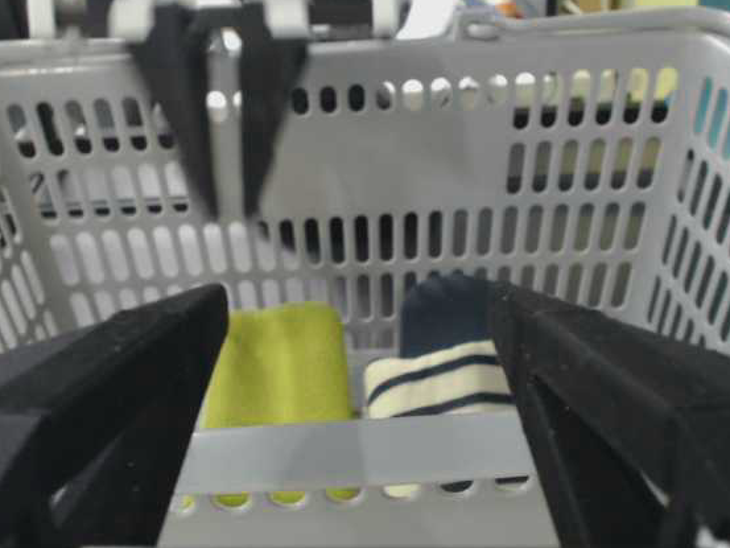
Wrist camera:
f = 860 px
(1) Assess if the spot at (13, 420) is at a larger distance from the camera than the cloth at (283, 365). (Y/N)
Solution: N
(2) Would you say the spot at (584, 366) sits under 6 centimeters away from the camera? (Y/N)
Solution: N
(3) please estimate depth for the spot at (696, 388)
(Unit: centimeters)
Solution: 9.4 centimeters
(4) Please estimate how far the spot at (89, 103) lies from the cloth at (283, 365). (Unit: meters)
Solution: 0.159 meters
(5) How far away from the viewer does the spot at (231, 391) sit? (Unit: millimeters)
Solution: 394 millimeters
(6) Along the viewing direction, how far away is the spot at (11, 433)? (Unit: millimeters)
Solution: 84 millimeters
